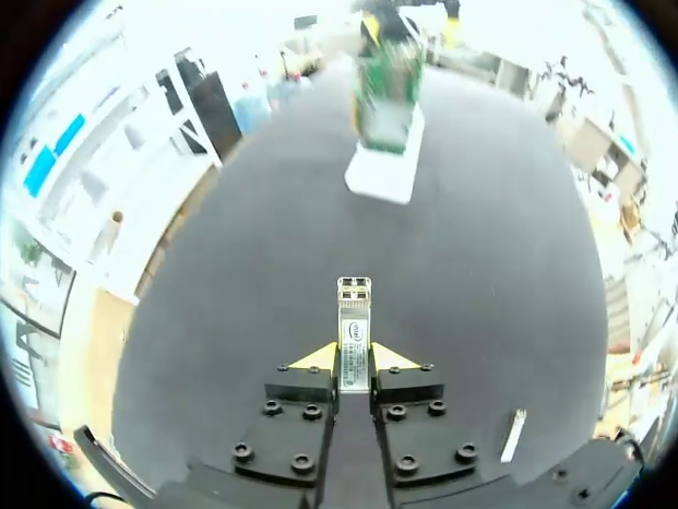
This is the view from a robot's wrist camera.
**How far is pixel column 290, row 71 from me, looking through this camera? Round it.**
The image puts pixel column 290, row 71 at a depth of 63 inches.

**How far is pixel column 197, row 260 from me, looking through this camera? Round it.**
The image puts pixel column 197, row 260 at a depth of 10 inches.

**How far is pixel column 343, row 90 from me, looking through this camera? Round it.**
The image puts pixel column 343, row 90 at a depth of 17 inches.

**How far is pixel column 527, row 279 from me, looking through this camera? Round it.**
The image puts pixel column 527, row 279 at a depth of 8 inches.

**How far is pixel column 406, row 252 from me, looking through this camera? Round it.**
The image puts pixel column 406, row 252 at a depth of 9 inches.

**How far is pixel column 323, row 252 from me, looking through this camera? Round it.**
The image puts pixel column 323, row 252 at a depth of 9 inches.

**What is the distance between the camera and pixel column 296, row 208? Round it.**
The depth of pixel column 296, row 208 is 11 inches.

